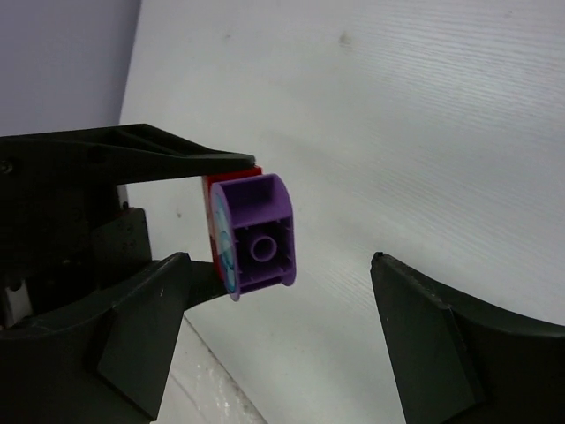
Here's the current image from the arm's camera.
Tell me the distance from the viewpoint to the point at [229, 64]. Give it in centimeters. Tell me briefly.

In camera coordinates, the point at [229, 64] has a depth of 46.3 cm.

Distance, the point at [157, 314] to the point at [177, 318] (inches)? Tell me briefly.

The estimated distance from the point at [177, 318] to the point at [157, 314] is 0.9 in.

